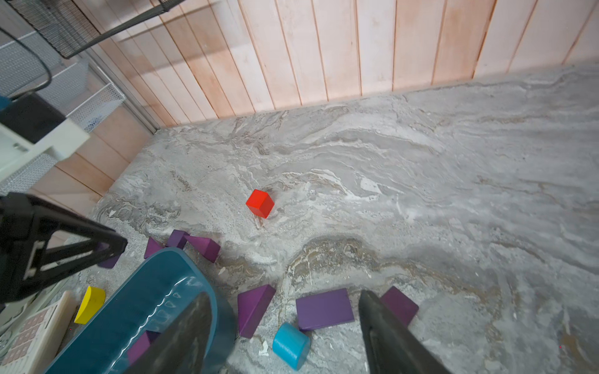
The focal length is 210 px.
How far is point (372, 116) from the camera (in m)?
0.406
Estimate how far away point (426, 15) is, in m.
0.348
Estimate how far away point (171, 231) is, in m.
0.413
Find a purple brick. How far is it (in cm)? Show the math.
Pixel: (323, 309)
Edge pixels: (297, 315), (350, 304)
Apparent size = sqrt((350 - 297)^2 + (315 - 304)^2) = 54 px
Actual size: about 6.0 cm
Depth = focal length * actual size / apparent size = 210 * 6.0 / 54 = 23.3 cm
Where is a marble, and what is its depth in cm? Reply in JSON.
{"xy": [433, 191], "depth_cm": 28.1}
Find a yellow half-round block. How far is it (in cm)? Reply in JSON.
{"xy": [94, 298], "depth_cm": 35.3}
